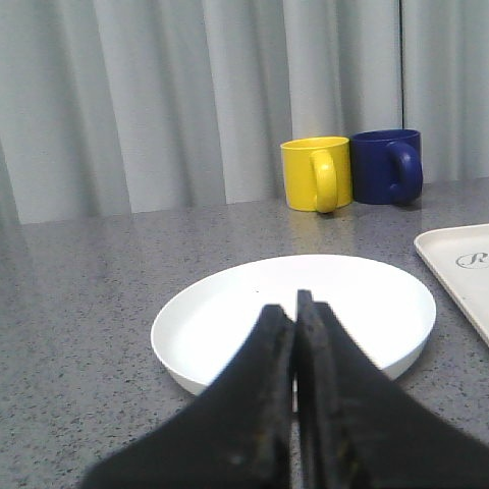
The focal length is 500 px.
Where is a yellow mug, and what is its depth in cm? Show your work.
Pixel: (316, 162)
Edges: (285, 176), (350, 173)
Size in the image = √((350 − 285)² + (176 − 173)²) = 65 px
Real size ≈ 8.3 cm
Distance from the camera = focal length × real size / size in the image = 500 × 8.3 / 65 = 63.8 cm
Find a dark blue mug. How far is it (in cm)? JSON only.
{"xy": [386, 157], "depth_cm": 60.4}
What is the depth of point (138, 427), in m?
0.26
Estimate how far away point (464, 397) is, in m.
0.26
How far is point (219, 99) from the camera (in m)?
0.67
